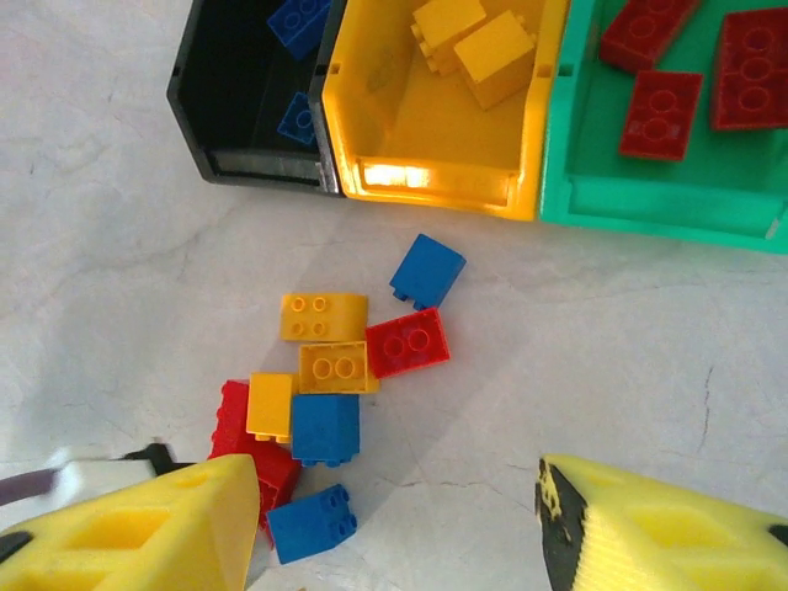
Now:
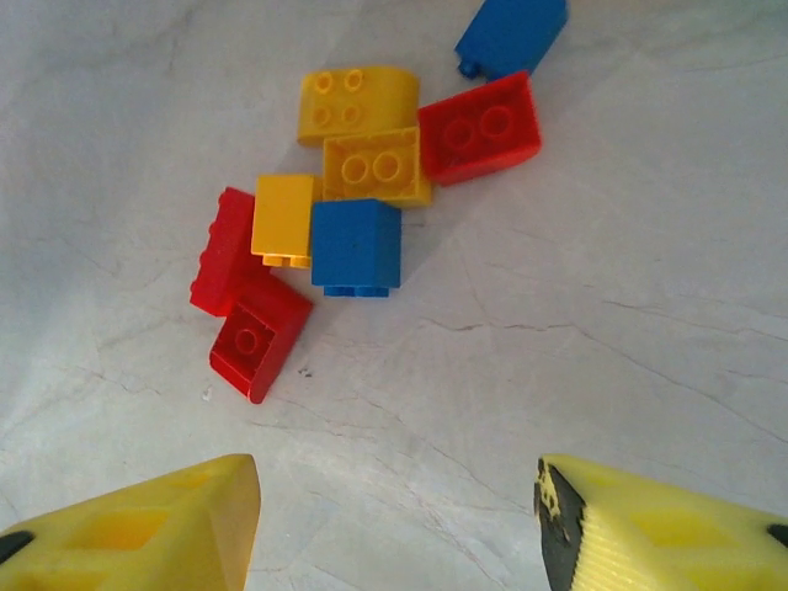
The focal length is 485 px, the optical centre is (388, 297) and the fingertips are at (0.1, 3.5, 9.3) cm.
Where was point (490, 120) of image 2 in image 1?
[414, 338]
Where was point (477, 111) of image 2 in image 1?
[405, 331]
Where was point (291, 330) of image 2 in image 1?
[287, 487]
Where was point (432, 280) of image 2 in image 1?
[383, 446]
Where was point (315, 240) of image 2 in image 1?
[294, 423]
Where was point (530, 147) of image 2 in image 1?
[441, 359]
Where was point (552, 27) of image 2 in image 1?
[453, 272]
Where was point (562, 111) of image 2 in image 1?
[466, 326]
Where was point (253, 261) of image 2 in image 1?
[249, 436]
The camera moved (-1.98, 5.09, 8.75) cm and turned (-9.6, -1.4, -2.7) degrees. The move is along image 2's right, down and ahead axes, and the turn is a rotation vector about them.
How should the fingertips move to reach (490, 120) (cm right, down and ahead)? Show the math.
Match in image 1: (414, 338)
Lens distortion: small
With the camera's turn undone = (414, 338) rotated by (9.6, 1.4, 2.7) degrees = (426, 258)
Shift in y = 258 - 120 = 138 px
Pixels from centre = 258 - 297 = -39 px
Depth = (focal length * move down - pixels from centre * move ahead) / shift = (485 * 5.09 - (-39) * 8.75) / 138 = (2468.65 - (-341.25)) / 138 = 2809.9 / 138 = 20.4 cm
Right of the camera = (x - centre x) * depth / focal length = (490 - 388) * 20.4 / 485 = 4.3 cm
Down from the camera = (y - centre y) * depth / focal length = (120 - 297) * 20.4 / 485 = -7.4 cm
From the fingertips = (right, down, depth) - fingertips = (4.3, -7.4, 20.4) - (0.1, 3.5, 9.3) = (4.2, -10.9, 11.1) cm
Between the fingers? no
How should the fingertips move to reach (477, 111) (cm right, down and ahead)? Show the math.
Match in image 1: (405, 331)
Lens distortion: small
With the camera's turn undone = (405, 331) rotated by (9.6, 1.4, 2.7) degrees = (417, 251)
Shift in y = 251 - 111 = 140 px
Pixels from centre = 251 - 297 = -46 px
Depth = (focal length * move down - pixels from centre * move ahead) / shift = (485 * 5.09 - (-46) * 8.75) / 140 = (2468.65 - (-402.5)) / 140 = 2871.15 / 140 = 20.5 cm
Right of the camera = (x - centre x) * depth / focal length = (477 - 388) * 20.5 / 485 = 3.8 cm
Down from the camera = (y - centre y) * depth / focal length = (111 - 297) * 20.5 / 485 = -7.9 cm
From the fingertips = (right, down, depth) - fingertips = (3.8, -7.9, 20.5) - (0.1, 3.5, 9.3) = (3.7, -11.4, 11.2) cm
Between the fingers? no
